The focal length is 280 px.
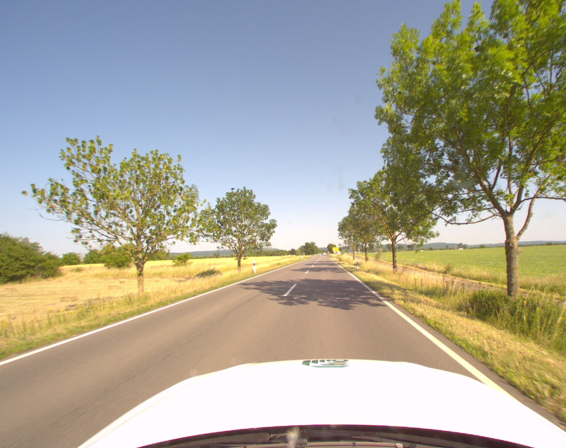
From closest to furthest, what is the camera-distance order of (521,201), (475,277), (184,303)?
(521,201) → (184,303) → (475,277)

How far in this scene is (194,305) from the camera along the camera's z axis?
29.8 ft

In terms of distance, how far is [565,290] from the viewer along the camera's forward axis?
36.5 feet

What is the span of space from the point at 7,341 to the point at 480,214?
11018 mm

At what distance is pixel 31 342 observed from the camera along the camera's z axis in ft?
18.6

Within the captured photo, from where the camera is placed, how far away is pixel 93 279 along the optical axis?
43.4m

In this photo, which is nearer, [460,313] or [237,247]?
[460,313]

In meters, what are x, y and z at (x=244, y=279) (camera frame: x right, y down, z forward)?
(-2.27, 3.44, 17.85)

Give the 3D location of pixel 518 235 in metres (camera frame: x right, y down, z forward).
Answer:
(6.42, 0.27, 6.94)

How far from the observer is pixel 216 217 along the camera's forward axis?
29650 mm

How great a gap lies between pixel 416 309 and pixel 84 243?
13.3 meters

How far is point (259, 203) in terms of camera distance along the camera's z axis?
1088 inches

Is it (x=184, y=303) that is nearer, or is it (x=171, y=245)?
(x=184, y=303)

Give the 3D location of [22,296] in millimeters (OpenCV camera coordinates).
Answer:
(-22221, 6389, 27538)

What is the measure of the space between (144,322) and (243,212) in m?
19.8

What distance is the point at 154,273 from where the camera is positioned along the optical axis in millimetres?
41994

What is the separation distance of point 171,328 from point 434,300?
27.5 feet

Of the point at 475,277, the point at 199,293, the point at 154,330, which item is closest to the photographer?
the point at 154,330

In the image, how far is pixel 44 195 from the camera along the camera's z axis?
39.8 feet

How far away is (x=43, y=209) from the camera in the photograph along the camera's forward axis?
12484 millimetres

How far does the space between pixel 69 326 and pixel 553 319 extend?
10805 millimetres

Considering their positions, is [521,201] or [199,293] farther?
[199,293]

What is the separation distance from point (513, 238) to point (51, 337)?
1083 cm
